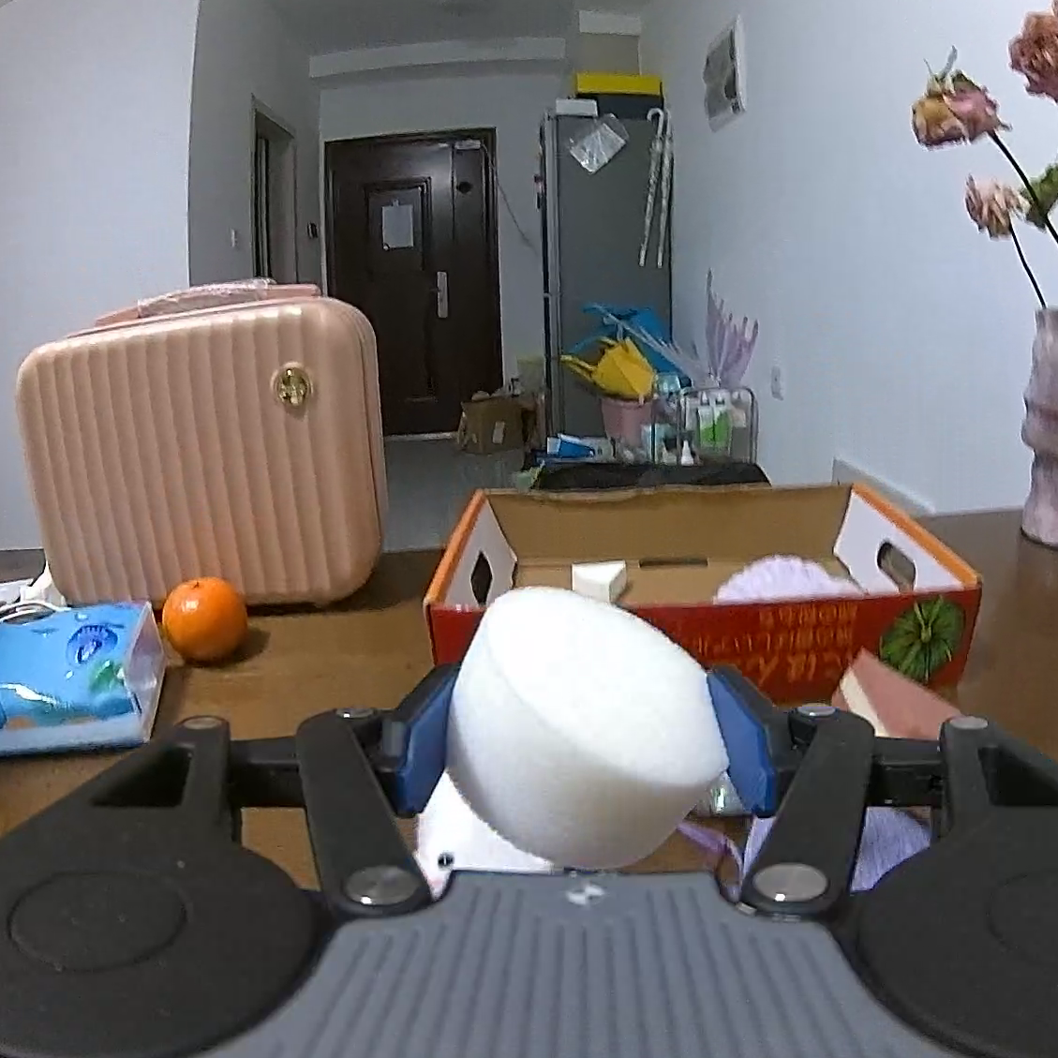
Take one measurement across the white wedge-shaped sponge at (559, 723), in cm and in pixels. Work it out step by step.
Real size ≈ 5.0 cm
Edges: (457, 676), (705, 791)
Size in pixels = √((705 − 457)² + (791 − 676)²) = 273 px
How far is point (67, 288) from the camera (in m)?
2.150
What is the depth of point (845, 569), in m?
0.582
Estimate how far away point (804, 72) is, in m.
1.494
